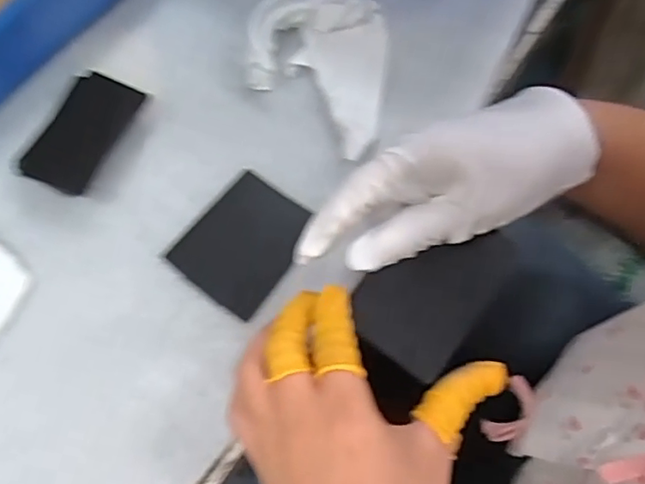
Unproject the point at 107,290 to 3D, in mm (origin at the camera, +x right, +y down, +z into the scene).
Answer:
(-138, 31, 343)

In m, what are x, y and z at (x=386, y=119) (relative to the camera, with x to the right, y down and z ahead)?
(0.042, -0.085, 0.401)

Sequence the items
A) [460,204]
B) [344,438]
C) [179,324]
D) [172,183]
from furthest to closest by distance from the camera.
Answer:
[172,183] > [179,324] > [460,204] > [344,438]

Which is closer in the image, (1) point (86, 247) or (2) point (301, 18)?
(1) point (86, 247)

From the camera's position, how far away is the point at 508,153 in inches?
10.78

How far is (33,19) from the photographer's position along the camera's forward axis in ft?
1.182

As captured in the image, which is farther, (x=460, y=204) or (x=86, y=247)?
(x=86, y=247)

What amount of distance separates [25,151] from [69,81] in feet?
0.194

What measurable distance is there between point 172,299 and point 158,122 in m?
0.131

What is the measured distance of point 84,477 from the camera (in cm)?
29.9

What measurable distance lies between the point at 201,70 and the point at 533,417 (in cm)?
31.1

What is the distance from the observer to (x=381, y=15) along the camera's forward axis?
16.37 inches

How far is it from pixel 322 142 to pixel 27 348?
23.2 centimetres

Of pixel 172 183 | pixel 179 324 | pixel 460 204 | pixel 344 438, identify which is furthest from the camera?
pixel 172 183

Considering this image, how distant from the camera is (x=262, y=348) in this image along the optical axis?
26.9 cm

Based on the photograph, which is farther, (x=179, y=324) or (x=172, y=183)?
(x=172, y=183)

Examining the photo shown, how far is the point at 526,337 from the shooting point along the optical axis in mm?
480

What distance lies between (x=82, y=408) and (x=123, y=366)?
0.106 ft

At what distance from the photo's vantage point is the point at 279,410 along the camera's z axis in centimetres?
24.7

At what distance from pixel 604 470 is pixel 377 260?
5.04 inches

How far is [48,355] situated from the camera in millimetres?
323

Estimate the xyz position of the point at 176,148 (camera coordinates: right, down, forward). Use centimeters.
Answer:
(-10.3, -6.5, 38.1)

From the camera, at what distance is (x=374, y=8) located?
414mm
